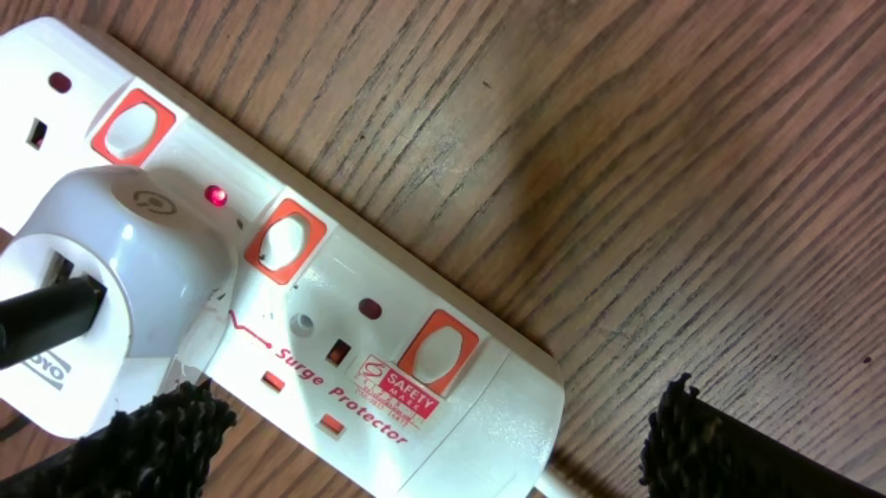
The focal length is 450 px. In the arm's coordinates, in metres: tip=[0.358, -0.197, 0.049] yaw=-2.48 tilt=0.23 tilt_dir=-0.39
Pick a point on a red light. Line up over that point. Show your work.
Red light: at (216, 195)
Where the gripper would land: (453, 341)
Error right in the image ≈ -0.068 m
Error up in the image ≈ 0.041 m
Image right, in the arm's axes = (cos(yaw), sin(yaw)) = (cos(-2.48), sin(-2.48)) = (-0.789, -0.614)
Image up, in the arm's axes = (-sin(yaw), cos(yaw)) = (0.614, -0.789)
Move = error right × image right + error up × image up = -0.068 × (-0.789, -0.614) + 0.041 × (0.614, -0.789) = (0.079, 0.009) m
Target = tip + move = (0.358, -0.197) + (0.079, 0.009) = (0.437, -0.188) m
Distance to move = √(0.079² + 0.009²) = 0.080 m
Lined up before the move (within 0.02 m)? 0.080 ≥ 0.02, so no
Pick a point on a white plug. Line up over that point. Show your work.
White plug: at (108, 226)
Where the gripper would land: (453, 341)
Error right in the image ≈ -0.073 m
Error up in the image ≈ 0.038 m
Image right, in the arm's axes = (cos(yaw), sin(yaw)) = (cos(-2.48), sin(-2.48)) = (-0.789, -0.614)
Image up, in the arm's axes = (-sin(yaw), cos(yaw)) = (0.614, -0.789)
Move = error right × image right + error up × image up = -0.073 × (-0.789, -0.614) + 0.038 × (0.614, -0.789) = (0.081, 0.015) m
Target = tip + move = (0.358, -0.197) + (0.081, 0.015) = (0.439, -0.182) m
Distance to move = √(0.081² + 0.015²) = 0.082 m
Lined up before the move (within 0.02 m)? 0.082 ≥ 0.02, so no
